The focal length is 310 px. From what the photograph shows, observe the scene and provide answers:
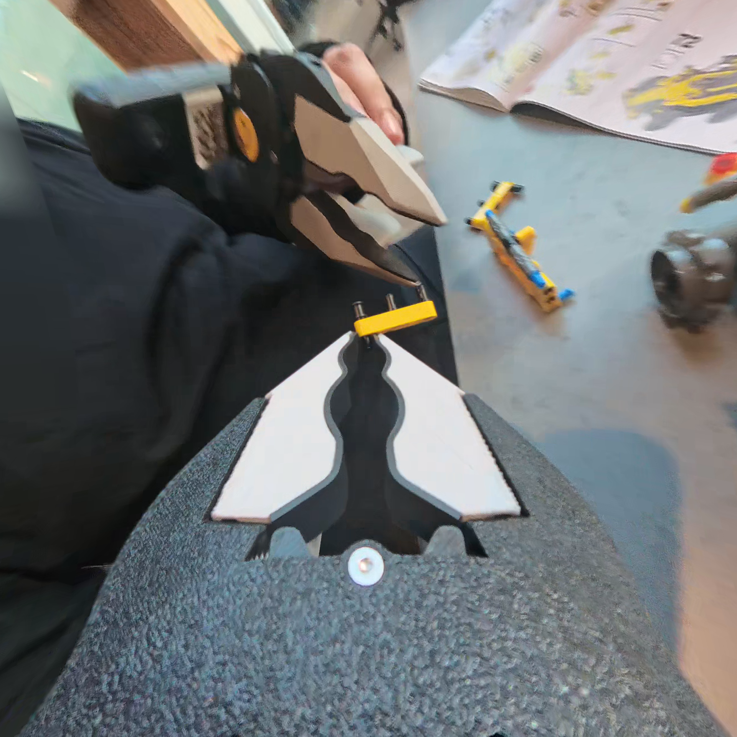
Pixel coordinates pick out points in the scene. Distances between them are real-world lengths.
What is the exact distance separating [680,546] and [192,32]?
3.291 feet

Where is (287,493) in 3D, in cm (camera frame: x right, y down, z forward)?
(-1.8, 2.7, 6.8)

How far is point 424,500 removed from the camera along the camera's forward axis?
67mm

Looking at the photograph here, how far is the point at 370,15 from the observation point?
3176 millimetres

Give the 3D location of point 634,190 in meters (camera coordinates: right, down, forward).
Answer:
(0.152, -0.102, 0.177)

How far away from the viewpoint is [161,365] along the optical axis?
231 millimetres

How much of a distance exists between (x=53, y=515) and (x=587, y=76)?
1.547 feet

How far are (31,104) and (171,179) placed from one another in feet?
13.77

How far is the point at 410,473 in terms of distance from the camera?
7.2 centimetres

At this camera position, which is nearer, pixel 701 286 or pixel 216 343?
pixel 701 286

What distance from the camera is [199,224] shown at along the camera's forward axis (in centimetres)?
27.7

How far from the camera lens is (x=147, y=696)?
1.53 inches

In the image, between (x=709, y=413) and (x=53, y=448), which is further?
(x=53, y=448)

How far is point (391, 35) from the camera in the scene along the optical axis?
103.95 inches

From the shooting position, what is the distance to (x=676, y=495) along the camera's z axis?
0.387ft

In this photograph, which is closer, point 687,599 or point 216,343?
point 687,599

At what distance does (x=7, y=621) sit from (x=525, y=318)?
1.179ft
